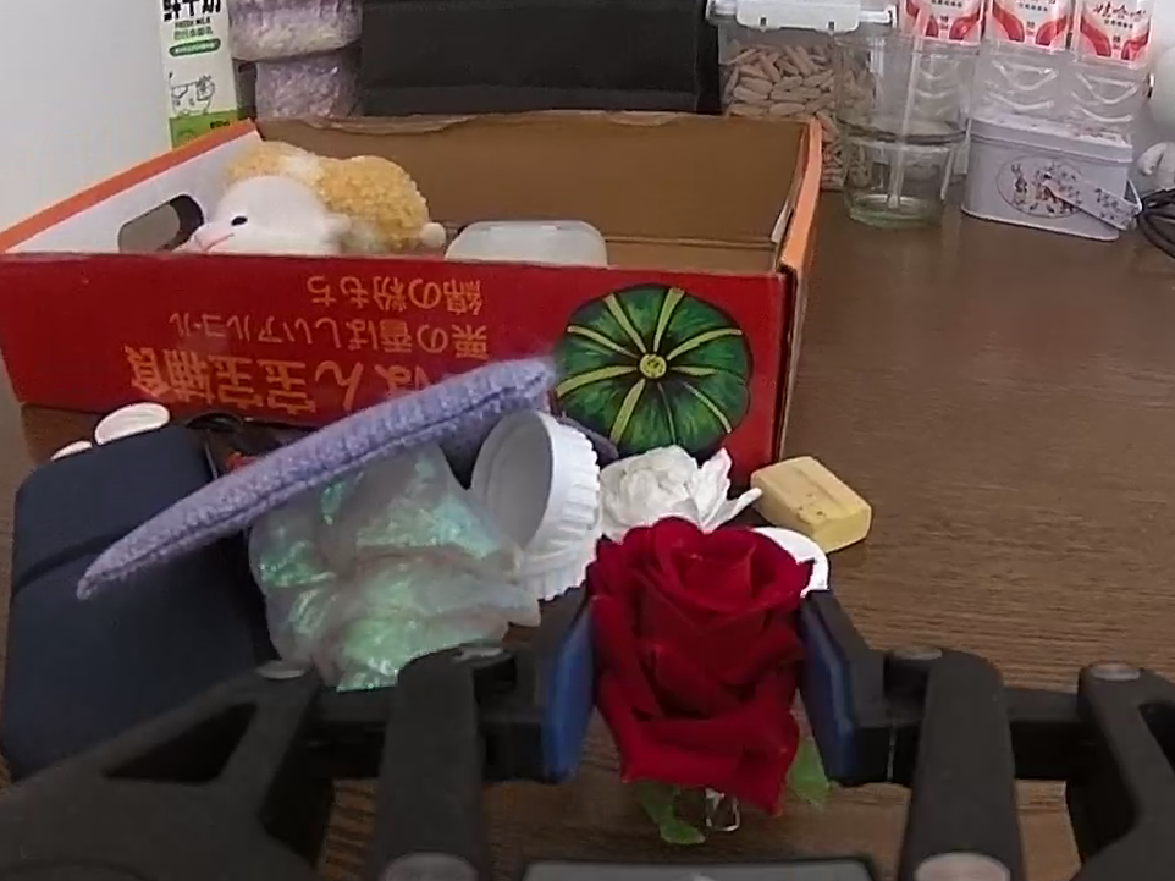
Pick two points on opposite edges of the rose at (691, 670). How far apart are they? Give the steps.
Physical span ≈ 3.8 cm
Opposite edges: (685, 786), (700, 530)
Span in pixels = √((700 − 685)² + (786 − 530)²) = 256 px
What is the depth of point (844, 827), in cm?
17.0
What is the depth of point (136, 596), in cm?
17.6
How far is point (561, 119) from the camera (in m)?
0.455
